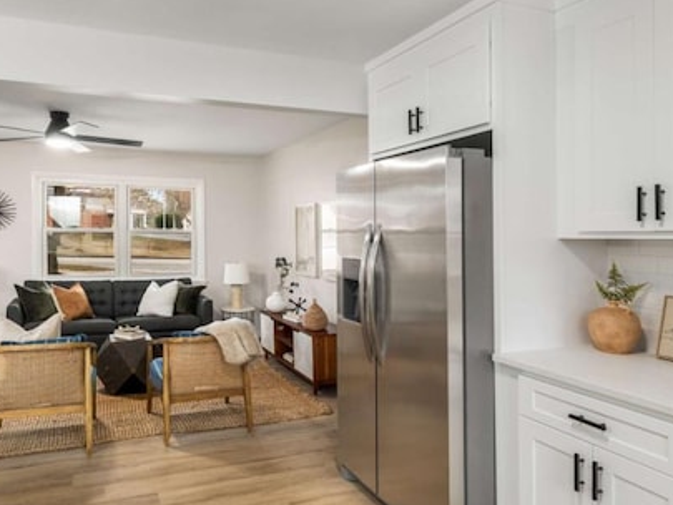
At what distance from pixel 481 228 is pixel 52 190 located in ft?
17.7

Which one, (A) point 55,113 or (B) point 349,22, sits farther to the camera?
(A) point 55,113

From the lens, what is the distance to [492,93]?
233 cm

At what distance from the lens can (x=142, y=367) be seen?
167 inches

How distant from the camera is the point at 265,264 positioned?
680 centimetres

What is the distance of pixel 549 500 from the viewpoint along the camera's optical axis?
2.17 m

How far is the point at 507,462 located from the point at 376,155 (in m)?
1.70

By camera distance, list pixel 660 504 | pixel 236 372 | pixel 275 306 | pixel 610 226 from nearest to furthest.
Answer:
pixel 660 504 → pixel 610 226 → pixel 236 372 → pixel 275 306

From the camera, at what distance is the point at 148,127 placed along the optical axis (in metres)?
5.00

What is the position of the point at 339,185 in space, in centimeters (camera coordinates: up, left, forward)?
(38, -1, 299)

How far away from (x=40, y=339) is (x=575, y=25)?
3.46 metres

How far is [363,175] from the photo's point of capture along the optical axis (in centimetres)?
278

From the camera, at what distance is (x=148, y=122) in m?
4.79

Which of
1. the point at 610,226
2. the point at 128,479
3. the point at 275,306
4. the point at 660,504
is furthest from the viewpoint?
the point at 275,306

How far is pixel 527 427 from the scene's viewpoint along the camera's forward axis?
226 cm

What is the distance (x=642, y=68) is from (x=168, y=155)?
544 cm

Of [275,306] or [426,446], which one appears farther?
[275,306]

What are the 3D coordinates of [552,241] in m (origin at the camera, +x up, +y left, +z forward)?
(0.05, -0.94, 2.50)

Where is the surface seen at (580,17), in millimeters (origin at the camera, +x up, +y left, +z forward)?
(1002, -1023, 2373)

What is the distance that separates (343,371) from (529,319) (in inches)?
42.3

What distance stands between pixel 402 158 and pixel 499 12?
722 millimetres

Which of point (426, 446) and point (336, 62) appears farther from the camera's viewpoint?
point (336, 62)

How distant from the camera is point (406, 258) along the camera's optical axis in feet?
8.11
